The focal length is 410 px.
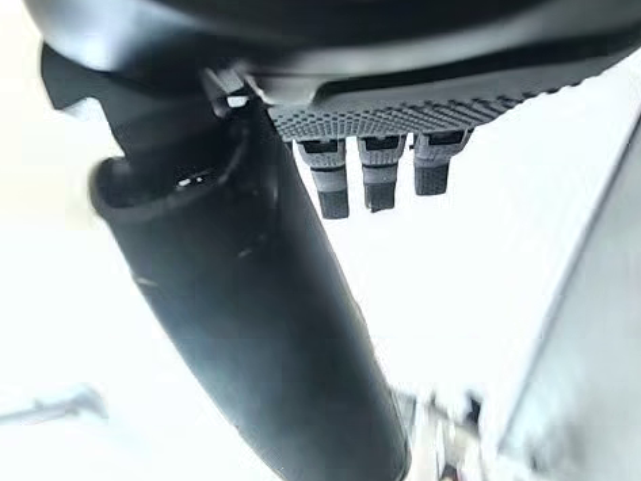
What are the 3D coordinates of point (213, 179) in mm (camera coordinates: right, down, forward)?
(-14, -8, 55)

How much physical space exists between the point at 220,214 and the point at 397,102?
1.27 inches

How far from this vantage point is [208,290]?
0.061 m

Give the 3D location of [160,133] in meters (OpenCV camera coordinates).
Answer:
(-0.021, -0.014, 0.053)

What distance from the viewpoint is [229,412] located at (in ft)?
0.240

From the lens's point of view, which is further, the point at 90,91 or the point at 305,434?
the point at 305,434

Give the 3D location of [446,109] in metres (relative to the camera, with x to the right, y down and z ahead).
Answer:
(0.021, -0.022, 0.070)

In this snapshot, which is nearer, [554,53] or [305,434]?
[554,53]

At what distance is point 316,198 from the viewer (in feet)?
0.609

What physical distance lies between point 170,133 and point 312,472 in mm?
68

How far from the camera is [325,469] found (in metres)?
0.079

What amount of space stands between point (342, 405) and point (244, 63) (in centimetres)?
5.8

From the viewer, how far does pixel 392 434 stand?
0.085 meters

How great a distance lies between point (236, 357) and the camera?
0.065m

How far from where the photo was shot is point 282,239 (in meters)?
0.061

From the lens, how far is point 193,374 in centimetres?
6.9

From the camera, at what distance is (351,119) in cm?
7.7

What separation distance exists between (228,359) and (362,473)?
39 millimetres
